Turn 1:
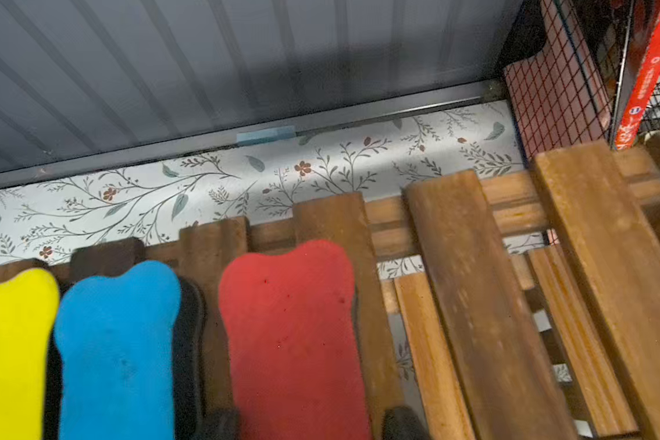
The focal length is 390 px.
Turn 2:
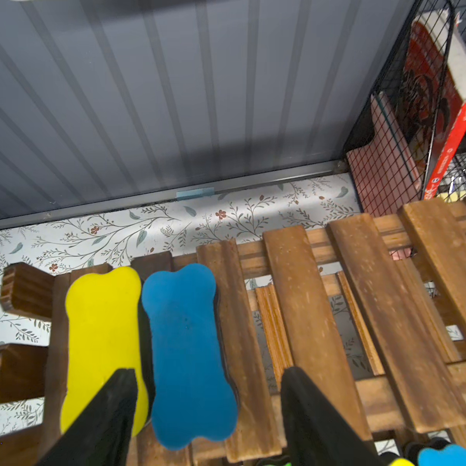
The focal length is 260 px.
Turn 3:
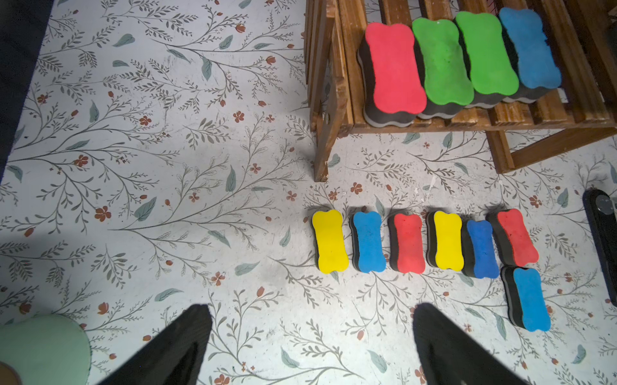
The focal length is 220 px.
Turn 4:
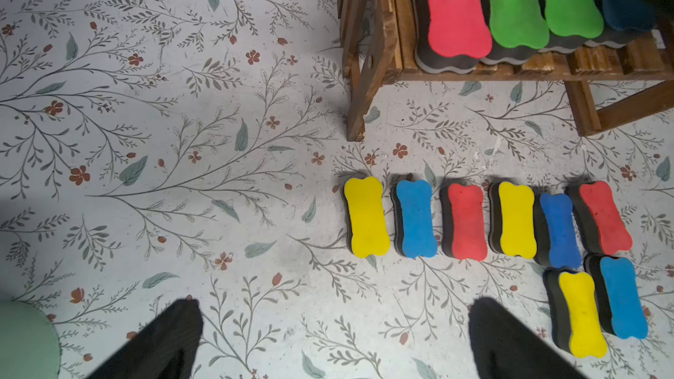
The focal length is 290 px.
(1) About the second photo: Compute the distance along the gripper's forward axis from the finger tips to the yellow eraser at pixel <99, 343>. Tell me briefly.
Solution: About 0.026 meters, forward only.
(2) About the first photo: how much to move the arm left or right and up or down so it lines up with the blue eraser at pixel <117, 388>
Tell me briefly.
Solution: Move the gripper 0.049 meters left and 0.002 meters up.
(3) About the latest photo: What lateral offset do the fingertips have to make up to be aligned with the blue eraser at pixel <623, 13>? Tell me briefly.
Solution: 0.180 meters right, roughly.
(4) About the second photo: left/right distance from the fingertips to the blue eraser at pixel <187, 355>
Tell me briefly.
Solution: Best guess: 0.007 meters left.
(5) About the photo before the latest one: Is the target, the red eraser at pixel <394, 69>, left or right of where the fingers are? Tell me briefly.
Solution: Right, judging by the image.
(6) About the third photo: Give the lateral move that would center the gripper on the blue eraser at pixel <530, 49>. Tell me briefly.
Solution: My estimate is 0.166 meters right.
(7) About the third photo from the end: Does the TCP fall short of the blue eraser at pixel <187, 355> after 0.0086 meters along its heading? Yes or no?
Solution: Yes.
